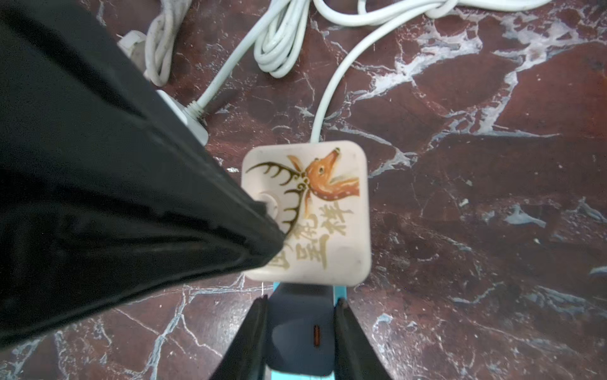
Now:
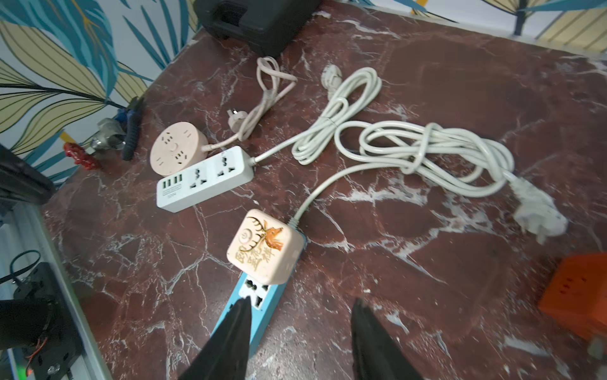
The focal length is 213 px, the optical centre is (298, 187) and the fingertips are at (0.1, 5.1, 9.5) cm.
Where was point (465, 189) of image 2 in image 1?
[526, 1]
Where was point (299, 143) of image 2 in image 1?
[263, 40]
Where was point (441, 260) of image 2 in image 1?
[538, 108]
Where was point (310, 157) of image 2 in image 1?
[288, 59]
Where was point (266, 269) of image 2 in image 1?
[350, 247]
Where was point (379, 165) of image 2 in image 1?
[395, 22]
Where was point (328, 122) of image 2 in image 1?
out of view
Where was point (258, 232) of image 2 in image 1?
[288, 186]
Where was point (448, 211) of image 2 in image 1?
[515, 41]
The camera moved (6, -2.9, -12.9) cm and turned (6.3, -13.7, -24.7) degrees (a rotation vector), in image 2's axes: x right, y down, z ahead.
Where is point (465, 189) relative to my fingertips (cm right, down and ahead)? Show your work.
Same point in image 1: (526, 1)
Lens distortion: small
Corrected for the turn = (526, 1) rotated by (-6.3, 13.7, 24.7) degrees = (733, 128)
Shift in x = 733 − 465 = 268 px
Pixels from centre = 733 − 298 = 435 px
Depth = (focal length × move right − pixels from centre × move ahead) / shift = (213 × 6 − 435 × (-12.9)) / 268 = (1278 − (-5611.5)) / 268 = 6889.5 / 268 = 25.7 cm
Right of the camera ≈ 20.3 cm
Down from the camera ≈ 0.3 cm
From the fingertips = (right, down, depth) − fingertips = (20.3, 0.3, 25.7) − (0.1, 5.1, 9.5) = (20.2, -4.8, 16.2) cm
Between the fingers? no
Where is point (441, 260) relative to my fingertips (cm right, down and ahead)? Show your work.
Same point in image 1: (538, 108)
Lens distortion: small
Corrected for the turn = (538, 108) rotated by (-6.3, 13.7, 24.7) degrees = (709, 269)
Shift in x = 709 − 441 = 268 px
Pixels from centre = 709 − 298 = 411 px
Depth = (focal length × move right − pixels from centre × move ahead) / shift = (213 × 6 − 411 × (-12.9)) / 268 = (1278 − (-5301.9)) / 268 = 6579.9 / 268 = 24.6 cm
Right of the camera ≈ 16.5 cm
Down from the camera ≈ 7.9 cm
From the fingertips = (right, down, depth) − fingertips = (16.5, 7.9, 24.6) − (0.1, 5.1, 9.5) = (16.4, 2.8, 15.1) cm
Between the fingers? no
